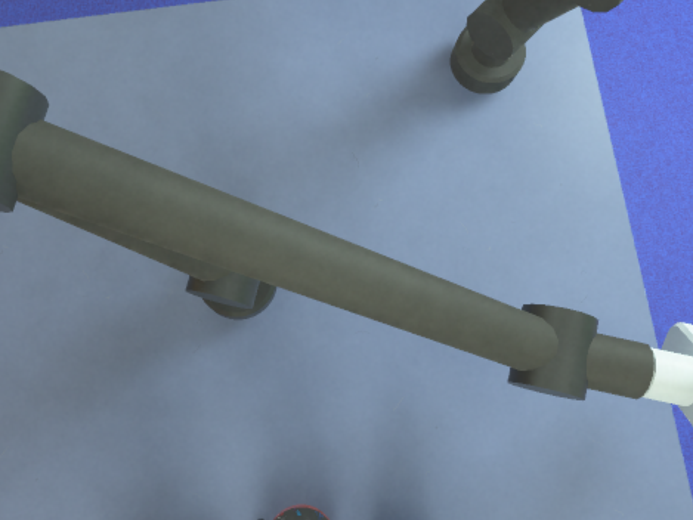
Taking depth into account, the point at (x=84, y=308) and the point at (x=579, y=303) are 19.5 in apart.
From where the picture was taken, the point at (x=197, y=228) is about 15.6 in away.
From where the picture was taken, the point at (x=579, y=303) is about 27.8 in away.
